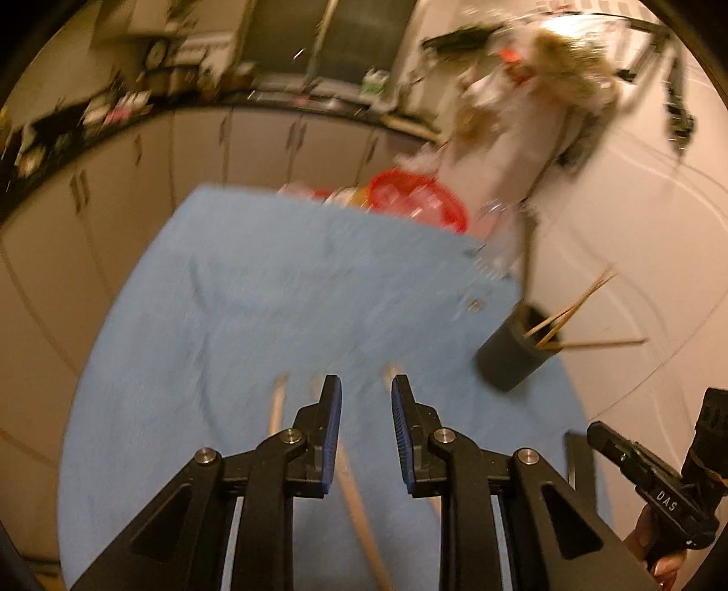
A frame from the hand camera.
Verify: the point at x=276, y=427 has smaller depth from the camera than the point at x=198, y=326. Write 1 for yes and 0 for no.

1

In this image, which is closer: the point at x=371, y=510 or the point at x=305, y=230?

point at x=371, y=510

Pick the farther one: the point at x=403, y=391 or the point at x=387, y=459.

point at x=387, y=459

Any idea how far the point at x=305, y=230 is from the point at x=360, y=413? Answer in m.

0.310

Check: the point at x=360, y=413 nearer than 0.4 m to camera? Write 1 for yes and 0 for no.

1

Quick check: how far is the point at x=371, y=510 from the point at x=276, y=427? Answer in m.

0.111

